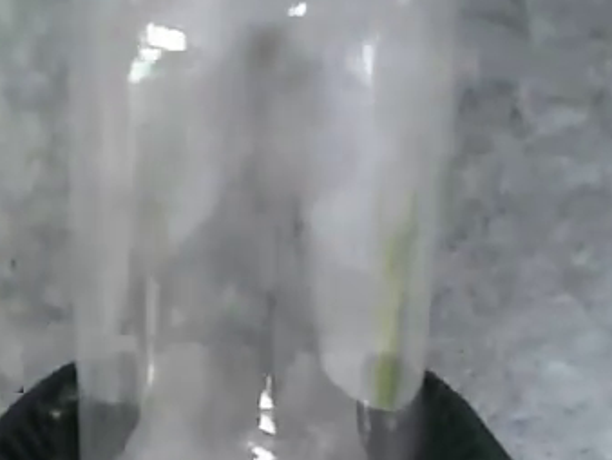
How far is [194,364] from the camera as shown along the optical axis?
115 millimetres

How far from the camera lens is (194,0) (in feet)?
0.326

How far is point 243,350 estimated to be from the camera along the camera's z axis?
11.5 centimetres

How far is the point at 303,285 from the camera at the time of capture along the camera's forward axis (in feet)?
0.367

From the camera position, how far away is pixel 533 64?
115 mm

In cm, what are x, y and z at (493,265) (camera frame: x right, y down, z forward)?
(2.8, 0.5, 12.4)

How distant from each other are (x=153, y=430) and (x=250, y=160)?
0.140 feet

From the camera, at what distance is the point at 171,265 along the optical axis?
11.0 centimetres

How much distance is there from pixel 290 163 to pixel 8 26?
41 millimetres

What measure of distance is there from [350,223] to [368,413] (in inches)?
1.12

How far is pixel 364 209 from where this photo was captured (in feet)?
0.361

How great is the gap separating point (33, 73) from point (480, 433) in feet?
0.249

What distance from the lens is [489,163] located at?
118 millimetres

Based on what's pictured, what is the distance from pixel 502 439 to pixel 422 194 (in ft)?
0.153

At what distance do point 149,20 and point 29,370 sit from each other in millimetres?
57

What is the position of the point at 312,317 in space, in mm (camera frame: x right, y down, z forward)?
(1, 12, 114)

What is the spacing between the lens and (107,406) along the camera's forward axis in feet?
0.379

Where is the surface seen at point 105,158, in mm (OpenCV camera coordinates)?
(-26, -9, 107)
